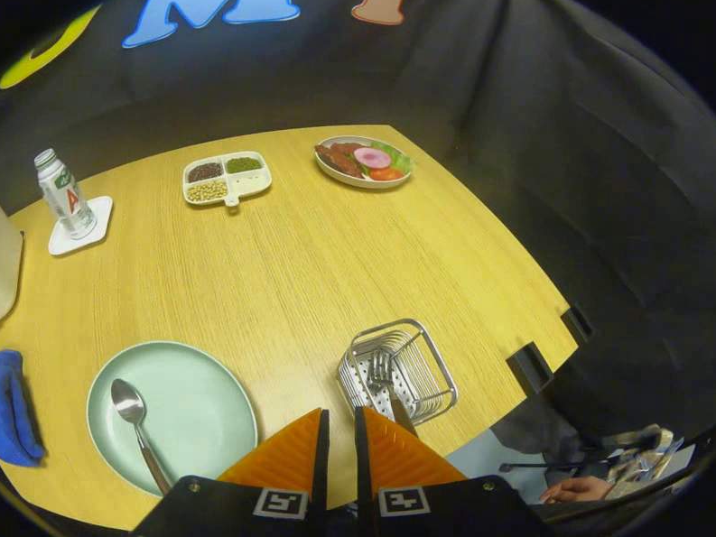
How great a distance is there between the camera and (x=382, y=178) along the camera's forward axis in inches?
22.86

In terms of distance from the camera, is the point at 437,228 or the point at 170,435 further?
the point at 437,228

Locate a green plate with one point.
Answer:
(193,385)

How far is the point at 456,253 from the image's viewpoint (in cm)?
49.4

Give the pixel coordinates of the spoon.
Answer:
(137, 420)

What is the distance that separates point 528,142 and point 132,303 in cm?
99.7

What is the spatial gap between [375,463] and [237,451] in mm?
220

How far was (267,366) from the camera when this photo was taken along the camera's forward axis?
297 mm

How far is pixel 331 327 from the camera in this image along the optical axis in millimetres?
350

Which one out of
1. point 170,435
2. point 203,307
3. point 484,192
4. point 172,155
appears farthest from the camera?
point 484,192

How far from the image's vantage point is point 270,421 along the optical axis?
255 millimetres

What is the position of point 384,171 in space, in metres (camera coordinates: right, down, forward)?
(0.058, -0.242, 0.600)

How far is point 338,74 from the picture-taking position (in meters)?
0.583

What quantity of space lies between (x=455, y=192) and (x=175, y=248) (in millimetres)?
599

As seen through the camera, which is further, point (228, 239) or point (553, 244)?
point (553, 244)

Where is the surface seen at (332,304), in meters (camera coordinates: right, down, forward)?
(-0.032, 0.053, 0.372)

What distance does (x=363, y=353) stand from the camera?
0.969 ft

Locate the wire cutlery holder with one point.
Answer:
(399, 372)

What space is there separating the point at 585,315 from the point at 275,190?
64.8cm

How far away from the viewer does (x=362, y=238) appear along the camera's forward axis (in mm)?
464
